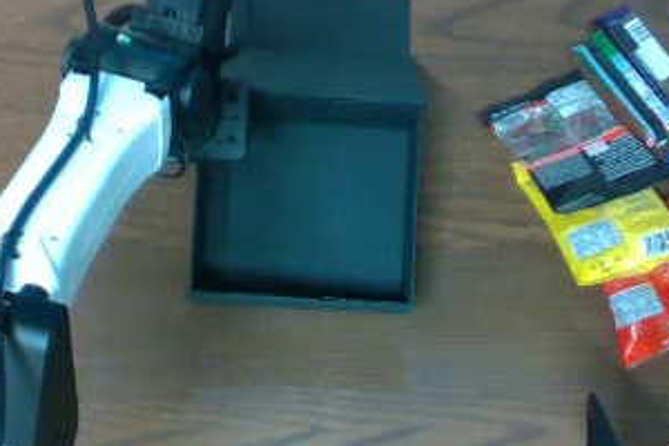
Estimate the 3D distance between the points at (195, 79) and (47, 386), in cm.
23.5
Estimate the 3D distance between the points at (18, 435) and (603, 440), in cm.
41.5
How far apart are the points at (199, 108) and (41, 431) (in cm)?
25.9
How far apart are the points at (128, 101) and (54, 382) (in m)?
0.183
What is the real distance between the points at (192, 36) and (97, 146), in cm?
14.9
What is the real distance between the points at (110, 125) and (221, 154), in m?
0.230
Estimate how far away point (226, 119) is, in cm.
80.7
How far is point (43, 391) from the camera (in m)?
0.491
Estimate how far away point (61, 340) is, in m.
0.497
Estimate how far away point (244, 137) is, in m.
0.807
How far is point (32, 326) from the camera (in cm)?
48.0
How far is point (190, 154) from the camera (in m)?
0.809
